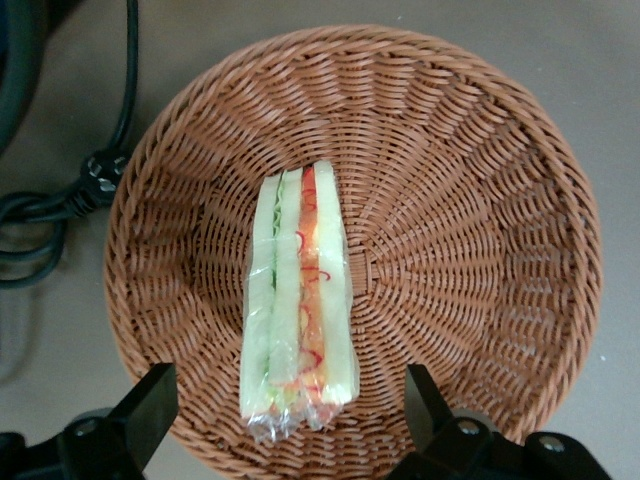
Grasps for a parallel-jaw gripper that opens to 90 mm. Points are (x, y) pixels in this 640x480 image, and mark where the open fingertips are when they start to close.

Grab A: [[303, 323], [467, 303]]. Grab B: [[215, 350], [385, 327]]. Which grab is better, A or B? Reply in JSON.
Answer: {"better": "B", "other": "finger_hits_object"}

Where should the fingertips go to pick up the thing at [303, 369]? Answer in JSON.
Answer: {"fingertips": [[230, 318], [363, 310]]}

